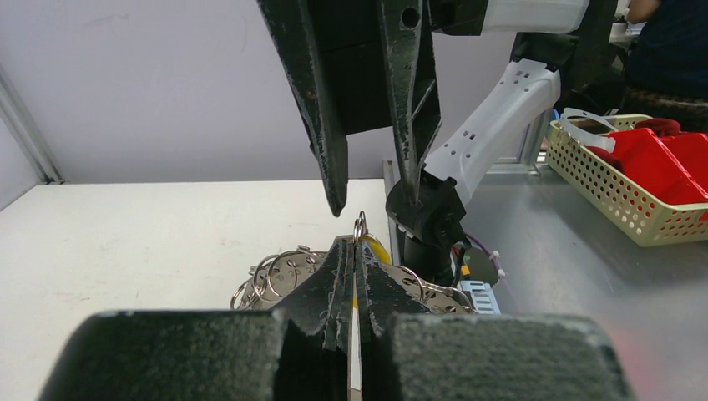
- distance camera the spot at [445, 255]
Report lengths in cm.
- 45.4 cm.
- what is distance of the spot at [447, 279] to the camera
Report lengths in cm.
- 47.8 cm.
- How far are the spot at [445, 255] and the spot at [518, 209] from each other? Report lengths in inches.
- 9.7 in.
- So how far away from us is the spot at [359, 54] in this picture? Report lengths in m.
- 0.189 m.
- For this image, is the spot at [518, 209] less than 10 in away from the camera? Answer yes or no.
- No.
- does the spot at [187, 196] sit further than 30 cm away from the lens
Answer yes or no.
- Yes.
